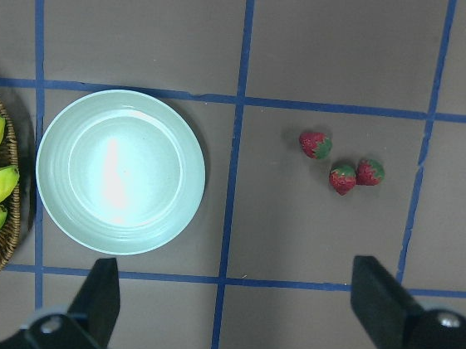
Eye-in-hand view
(1) Let me know the depth of the plate seen at (121, 168). Use meters.
Solution: 0.473
(2) Ignore everything else; how wide is the small red strawberry seen at (315, 143)? Use meters.
Solution: 0.035
(3) Before the grasp: does the plate seen at (121, 168) fit within a 0.09 m grip aperture? Reply YES or NO.
Solution: NO
